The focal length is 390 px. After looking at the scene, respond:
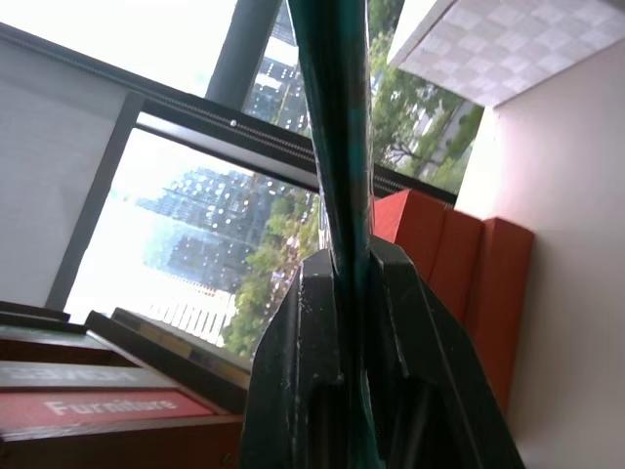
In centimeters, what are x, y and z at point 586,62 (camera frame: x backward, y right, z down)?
(-44.8, 32.3, -20.6)

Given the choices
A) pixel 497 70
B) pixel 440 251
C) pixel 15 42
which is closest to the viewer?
pixel 440 251

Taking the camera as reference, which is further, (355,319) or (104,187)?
(104,187)

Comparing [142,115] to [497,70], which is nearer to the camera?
[497,70]

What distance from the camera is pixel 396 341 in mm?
61

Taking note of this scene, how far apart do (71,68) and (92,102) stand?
0.097m

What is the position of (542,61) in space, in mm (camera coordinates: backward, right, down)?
(-470, 284, -217)

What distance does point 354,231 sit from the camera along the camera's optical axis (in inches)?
2.60

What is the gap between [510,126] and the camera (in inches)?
22.07

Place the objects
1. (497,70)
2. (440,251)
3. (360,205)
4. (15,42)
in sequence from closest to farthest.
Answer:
(360,205)
(440,251)
(497,70)
(15,42)

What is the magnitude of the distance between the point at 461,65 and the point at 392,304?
21.77 inches

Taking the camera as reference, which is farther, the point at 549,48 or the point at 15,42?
the point at 15,42

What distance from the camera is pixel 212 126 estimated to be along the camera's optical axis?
1014 mm

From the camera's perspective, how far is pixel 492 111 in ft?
2.039

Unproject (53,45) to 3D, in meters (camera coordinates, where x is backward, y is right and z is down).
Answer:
(-0.954, -0.652, -0.480)

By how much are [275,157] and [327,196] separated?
0.989m

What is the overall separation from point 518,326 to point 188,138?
0.902 m

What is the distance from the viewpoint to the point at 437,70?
1.812ft

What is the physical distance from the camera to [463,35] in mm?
465

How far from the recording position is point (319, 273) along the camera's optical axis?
0.074m

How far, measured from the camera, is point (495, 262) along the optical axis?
393 millimetres

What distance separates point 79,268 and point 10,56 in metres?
0.552

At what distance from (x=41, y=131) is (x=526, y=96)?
1.063 meters
